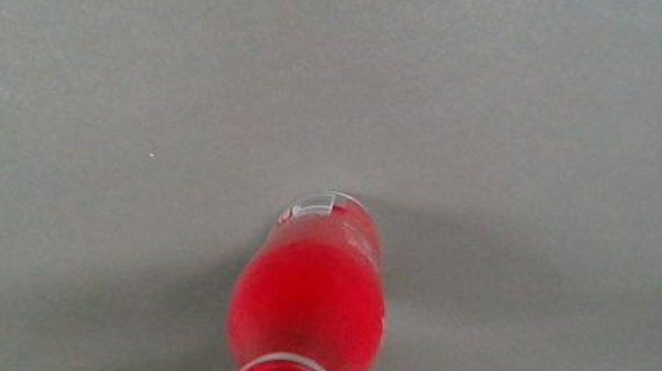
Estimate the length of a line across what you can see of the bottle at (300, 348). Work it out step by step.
Real size ~ 4.1 cm
Opposite edges: (229, 340), (373, 358)
Apparent size = sqrt((373 - 229)**2 + (358 - 340)**2) = 145 px
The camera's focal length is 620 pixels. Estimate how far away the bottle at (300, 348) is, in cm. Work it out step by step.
Distance = focal length * real size / apparent size = 620 * 4.1 / 145 = 17.5 cm
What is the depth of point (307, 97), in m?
0.29
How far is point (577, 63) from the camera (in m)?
0.28
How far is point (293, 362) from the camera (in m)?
0.14
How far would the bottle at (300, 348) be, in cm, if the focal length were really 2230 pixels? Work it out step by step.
Distance = focal length * real size / apparent size = 2230 * 4.1 / 145 = 63.1 cm
